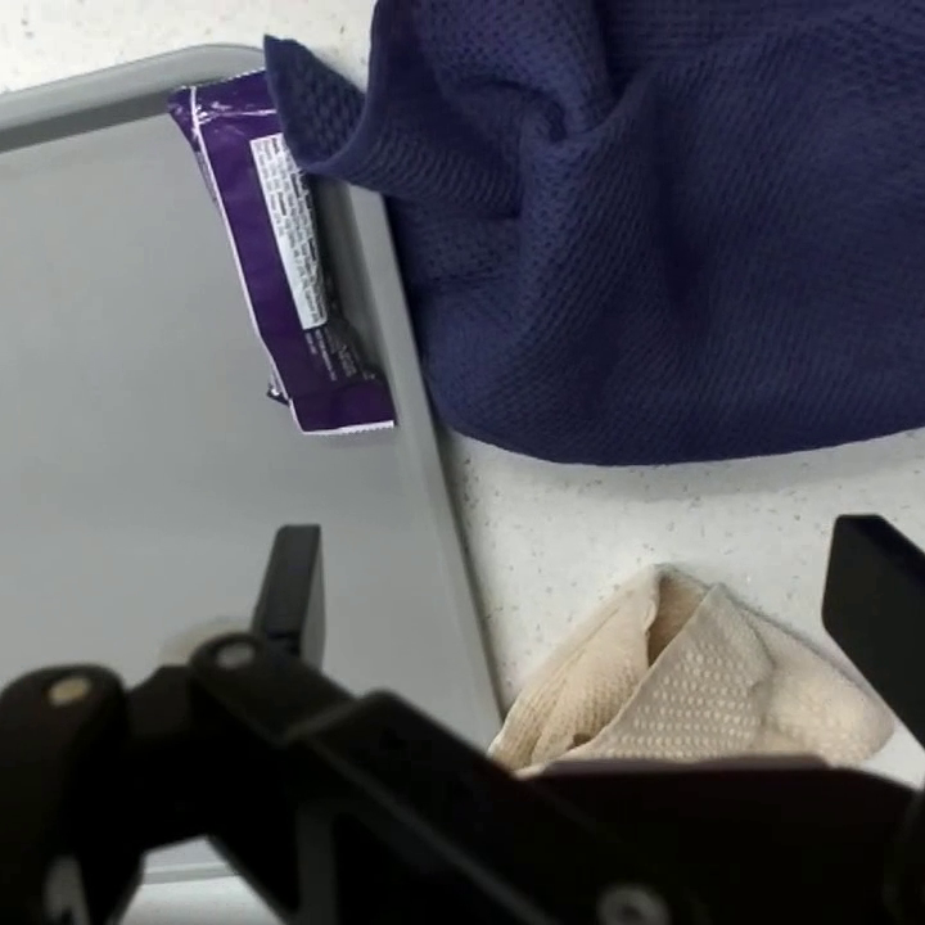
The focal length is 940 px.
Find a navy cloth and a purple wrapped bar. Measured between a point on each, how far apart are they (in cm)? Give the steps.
Navy cloth: at (725, 258), depth ≈ 35.1 cm
Purple wrapped bar: at (269, 258), depth ≈ 34.7 cm
Gap in the image plane ≈ 17.0 cm
Depth gap = 35.1 - 34.7 = 0.4 cm
Distance = sqrt(gap in the image plane^2 + depth gap^2) = sqrt(17.0^2 + 0.4^2) = 17.0 cm
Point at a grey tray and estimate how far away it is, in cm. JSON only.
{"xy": [57, 387], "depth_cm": 41.4}
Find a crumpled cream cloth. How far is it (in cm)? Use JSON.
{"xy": [699, 682], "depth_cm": 40.7}
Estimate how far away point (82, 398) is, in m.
0.415
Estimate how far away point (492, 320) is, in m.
0.351
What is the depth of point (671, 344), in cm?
35.3
